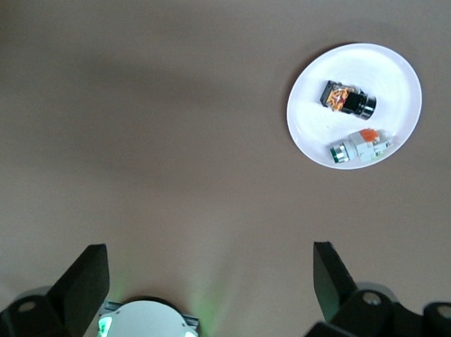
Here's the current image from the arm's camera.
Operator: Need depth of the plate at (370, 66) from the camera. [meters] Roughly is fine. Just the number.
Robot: 0.47
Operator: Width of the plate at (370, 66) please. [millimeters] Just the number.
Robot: 186
